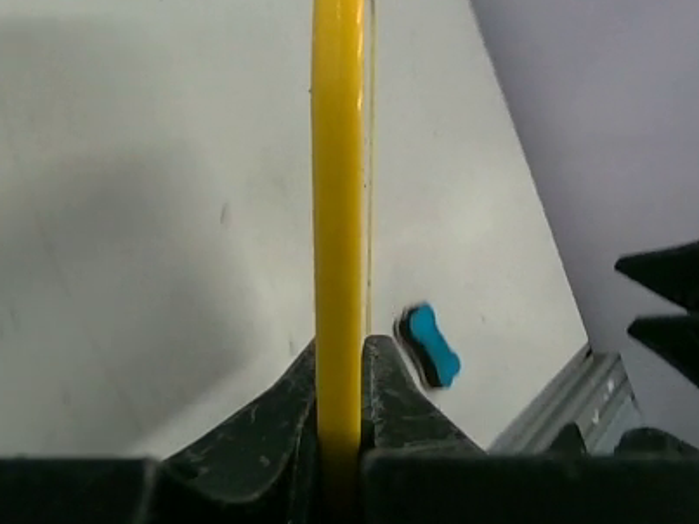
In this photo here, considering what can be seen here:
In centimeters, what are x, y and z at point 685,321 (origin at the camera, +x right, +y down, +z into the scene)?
(21.4, 3.8, 42.1)

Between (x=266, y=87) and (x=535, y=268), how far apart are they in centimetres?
41.6

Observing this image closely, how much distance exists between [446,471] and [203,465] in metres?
0.050

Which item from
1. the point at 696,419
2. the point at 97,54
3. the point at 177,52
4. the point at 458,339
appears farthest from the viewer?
the point at 696,419

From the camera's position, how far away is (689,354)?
0.427 m

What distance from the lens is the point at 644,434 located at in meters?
0.645

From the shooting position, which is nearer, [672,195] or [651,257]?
[651,257]

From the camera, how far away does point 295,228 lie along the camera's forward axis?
0.511 meters

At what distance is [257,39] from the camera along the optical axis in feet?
1.740

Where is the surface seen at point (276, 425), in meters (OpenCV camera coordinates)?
(-0.010, 0.022, 0.092)

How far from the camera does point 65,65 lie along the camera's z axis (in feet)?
1.315

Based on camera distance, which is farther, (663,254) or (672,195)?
(672,195)

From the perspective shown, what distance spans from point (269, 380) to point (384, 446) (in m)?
0.380

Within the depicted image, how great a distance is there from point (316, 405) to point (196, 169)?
1.253ft

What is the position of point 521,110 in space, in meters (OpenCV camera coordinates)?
(0.224, -0.198, 0.881)

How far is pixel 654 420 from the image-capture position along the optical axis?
2.949 feet

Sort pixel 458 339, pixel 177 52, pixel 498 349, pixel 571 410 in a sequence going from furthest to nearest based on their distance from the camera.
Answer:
pixel 571 410 > pixel 498 349 > pixel 458 339 > pixel 177 52

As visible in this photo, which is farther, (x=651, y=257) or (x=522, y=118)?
(x=522, y=118)

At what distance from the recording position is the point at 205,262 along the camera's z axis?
441 mm

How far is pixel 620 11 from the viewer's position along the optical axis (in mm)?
786

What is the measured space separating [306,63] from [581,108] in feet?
1.389

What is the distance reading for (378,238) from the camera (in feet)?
1.917

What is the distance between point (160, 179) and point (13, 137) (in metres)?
0.089
